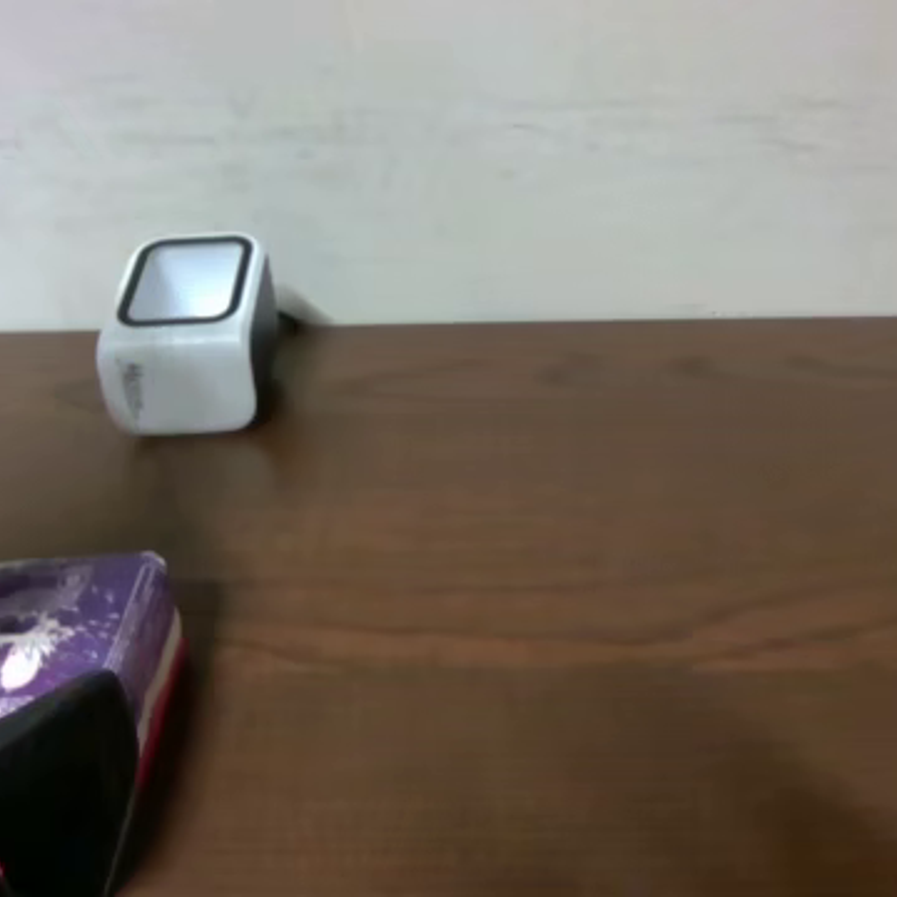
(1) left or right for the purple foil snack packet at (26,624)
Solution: Left.
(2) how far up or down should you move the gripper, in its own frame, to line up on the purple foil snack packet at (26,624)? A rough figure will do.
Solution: Down by 9 cm.
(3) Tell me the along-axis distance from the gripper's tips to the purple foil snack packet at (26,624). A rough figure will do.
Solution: 14 cm.
